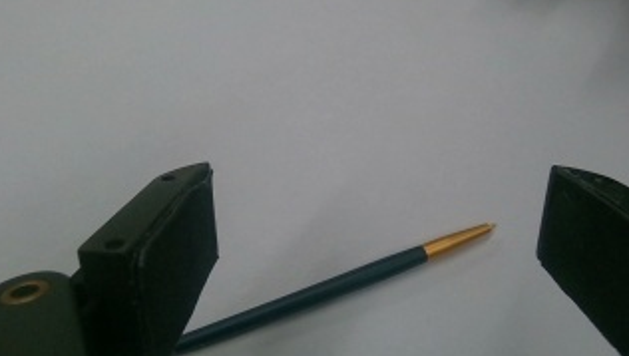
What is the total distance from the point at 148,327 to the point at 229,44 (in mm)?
193

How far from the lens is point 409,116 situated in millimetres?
225

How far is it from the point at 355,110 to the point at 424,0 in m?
0.119

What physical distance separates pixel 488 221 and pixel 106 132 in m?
0.177

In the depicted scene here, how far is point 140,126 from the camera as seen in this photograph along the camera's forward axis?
19.9 centimetres

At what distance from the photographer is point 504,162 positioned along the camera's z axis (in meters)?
0.216

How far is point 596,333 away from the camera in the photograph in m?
0.171

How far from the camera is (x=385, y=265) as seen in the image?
0.166m

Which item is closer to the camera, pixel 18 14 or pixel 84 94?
pixel 84 94

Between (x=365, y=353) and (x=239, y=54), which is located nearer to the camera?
(x=365, y=353)

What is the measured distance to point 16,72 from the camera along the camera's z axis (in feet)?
0.679

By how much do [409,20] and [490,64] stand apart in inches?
2.28

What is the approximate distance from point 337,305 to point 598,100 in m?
0.210

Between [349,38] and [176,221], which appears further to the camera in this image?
[349,38]

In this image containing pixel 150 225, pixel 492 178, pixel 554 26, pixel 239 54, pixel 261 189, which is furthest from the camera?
pixel 554 26

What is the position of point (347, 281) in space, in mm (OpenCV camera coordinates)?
(13, 39, 162)

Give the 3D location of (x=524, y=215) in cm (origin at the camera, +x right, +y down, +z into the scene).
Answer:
(10.0, 1.8, 19.9)

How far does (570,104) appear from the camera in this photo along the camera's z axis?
0.813ft

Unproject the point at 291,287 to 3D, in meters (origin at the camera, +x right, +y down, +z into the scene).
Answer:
(-0.009, 0.042, 0.165)

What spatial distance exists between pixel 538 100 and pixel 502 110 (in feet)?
0.092

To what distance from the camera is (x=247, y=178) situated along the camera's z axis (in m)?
0.191

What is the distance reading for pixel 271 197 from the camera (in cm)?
18.6

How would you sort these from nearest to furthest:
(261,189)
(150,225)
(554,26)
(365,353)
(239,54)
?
1. (150,225)
2. (365,353)
3. (261,189)
4. (239,54)
5. (554,26)
